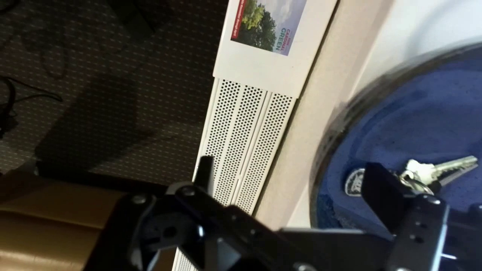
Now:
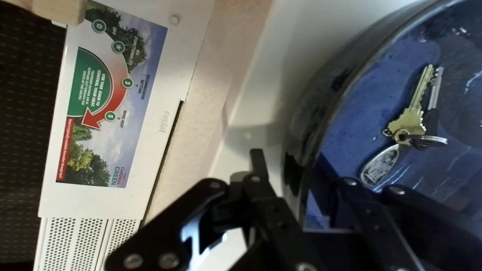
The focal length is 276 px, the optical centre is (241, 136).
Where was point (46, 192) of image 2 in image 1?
[222, 51]
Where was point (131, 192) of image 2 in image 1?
[292, 61]
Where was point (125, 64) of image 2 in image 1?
out of view
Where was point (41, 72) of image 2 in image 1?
[200, 16]
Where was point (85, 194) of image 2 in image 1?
[252, 57]
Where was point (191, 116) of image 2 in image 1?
out of view
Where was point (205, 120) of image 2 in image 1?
out of view
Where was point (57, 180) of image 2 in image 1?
[231, 37]
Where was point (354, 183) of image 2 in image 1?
on the gripper
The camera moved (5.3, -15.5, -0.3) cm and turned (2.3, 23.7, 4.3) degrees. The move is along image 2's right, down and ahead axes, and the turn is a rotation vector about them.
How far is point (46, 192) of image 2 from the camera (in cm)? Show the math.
In image 1: (222, 51)
Lens distortion: small
Corrected for the turn = (222, 51) rotated by (-2.3, -23.7, -4.3) degrees = (90, 59)
Parallax in y = 59 - 192 = -133 px
Pixels from centre = 59 - 136 = -77 px
Depth = (focal length * move down - pixels from centre * move ahead) / parallax = (276 * (-15.5) - (-77) * (-0.3)) / (-133) = (-4278 - 23.1) / (-133) = -4301.1 / (-133) = 32.3 cm
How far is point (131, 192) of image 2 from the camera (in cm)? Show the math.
In image 1: (292, 61)
Lens distortion: small
Corrected for the turn = (292, 61) rotated by (-2.3, -23.7, -4.3) degrees = (171, 73)
Parallax in y = 73 - 192 = -119 px
Pixels from centre = 73 - 136 = -63 px
Depth = (focal length * move down - pixels from centre * move ahead) / parallax = (276 * (-15.5) - (-63) * (-0.3)) / (-119) = (-4278 - 18.9) / (-119) = -4296.9 / (-119) = 36.1 cm
